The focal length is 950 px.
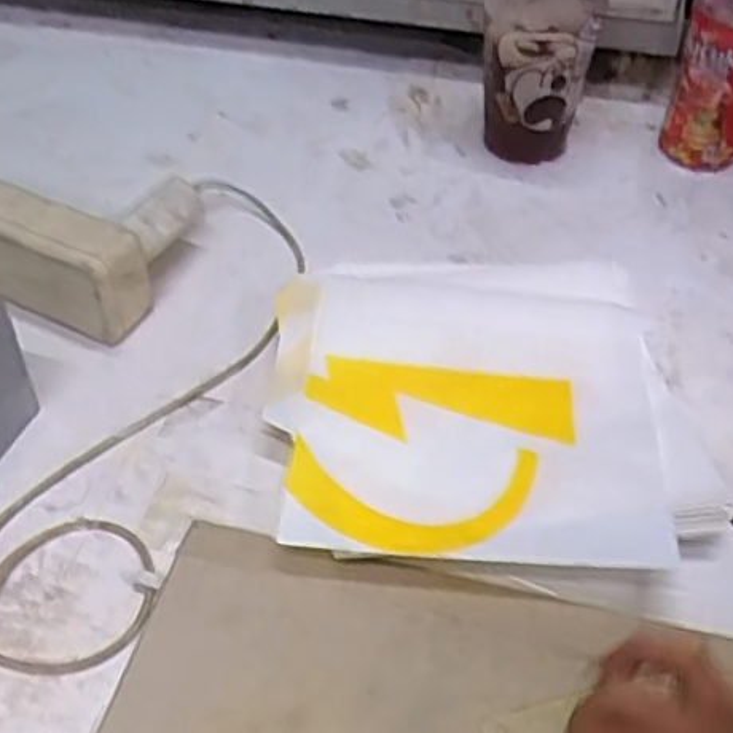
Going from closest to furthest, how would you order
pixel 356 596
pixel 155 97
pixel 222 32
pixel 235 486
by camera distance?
pixel 356 596
pixel 235 486
pixel 155 97
pixel 222 32

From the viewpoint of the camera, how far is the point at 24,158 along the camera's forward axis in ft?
2.29

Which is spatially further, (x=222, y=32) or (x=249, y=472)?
(x=222, y=32)

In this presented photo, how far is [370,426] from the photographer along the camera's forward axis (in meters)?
0.47

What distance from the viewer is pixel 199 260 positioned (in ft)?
1.99

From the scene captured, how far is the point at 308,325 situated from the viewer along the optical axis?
51.1 centimetres

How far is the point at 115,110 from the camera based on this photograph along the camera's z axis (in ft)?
2.41

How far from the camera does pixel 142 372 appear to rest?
53.2 centimetres

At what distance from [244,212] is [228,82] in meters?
0.18

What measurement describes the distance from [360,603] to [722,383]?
0.24m

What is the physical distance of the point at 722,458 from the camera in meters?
0.48

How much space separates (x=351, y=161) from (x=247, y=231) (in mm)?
112

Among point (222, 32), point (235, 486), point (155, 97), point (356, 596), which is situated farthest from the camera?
point (222, 32)

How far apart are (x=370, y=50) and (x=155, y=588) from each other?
52.7cm

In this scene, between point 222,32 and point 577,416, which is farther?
point 222,32

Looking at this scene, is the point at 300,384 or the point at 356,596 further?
the point at 300,384

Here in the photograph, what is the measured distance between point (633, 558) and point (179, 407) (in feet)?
0.81

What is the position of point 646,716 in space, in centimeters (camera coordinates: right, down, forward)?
(9.7, 12.2, 33.5)

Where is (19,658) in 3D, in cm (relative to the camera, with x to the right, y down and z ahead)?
(-14.8, 12.5, 40.6)

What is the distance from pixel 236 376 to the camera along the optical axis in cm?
52.6

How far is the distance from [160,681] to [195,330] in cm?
22.4

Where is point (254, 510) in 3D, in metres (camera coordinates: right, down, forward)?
(-0.055, 0.070, 0.462)

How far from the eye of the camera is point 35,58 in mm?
821
